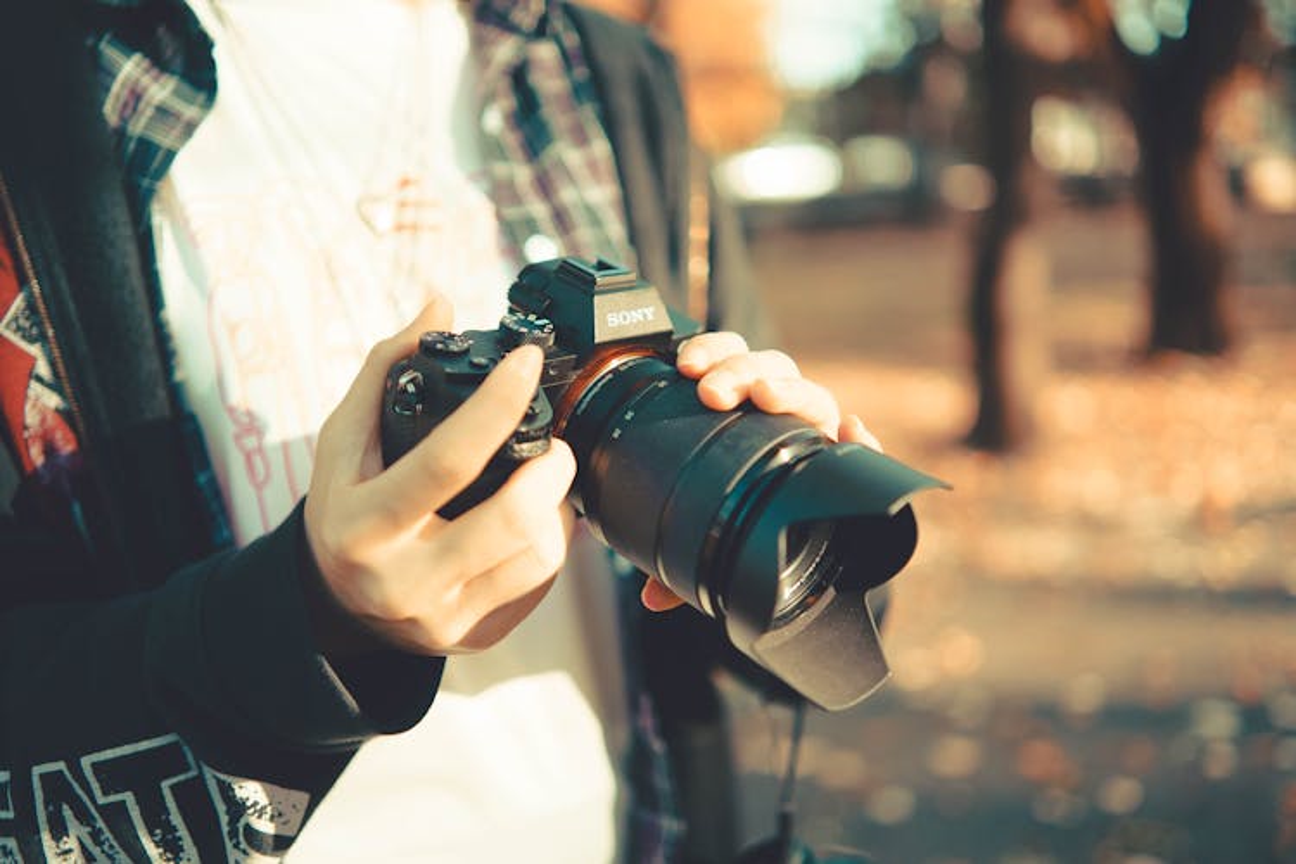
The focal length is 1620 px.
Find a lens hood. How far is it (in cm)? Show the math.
Position in the image: (856, 565)
Edge pixels: (794, 686), (859, 444)
Size in pixels = √((859 - 794)² + (686 - 444)²) = 251 px
Actual size ≈ 8.3 cm
Distance from the camera = focal length · actual size / size in pixels = 1620 · 8.3 / 251 = 53.6 cm
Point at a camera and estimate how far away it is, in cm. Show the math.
Position in the image: (686, 470)
Edge pixels: (422, 336), (883, 657)
Size in pixels = √((883 - 422)² + (657 - 336)²) = 562 px
Actual size ≈ 18.4 cm
Distance from the camera = focal length · actual size / size in pixels = 1620 · 18.4 / 562 = 53.0 cm
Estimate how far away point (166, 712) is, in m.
0.496
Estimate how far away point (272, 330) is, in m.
0.576
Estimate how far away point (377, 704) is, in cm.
49.7
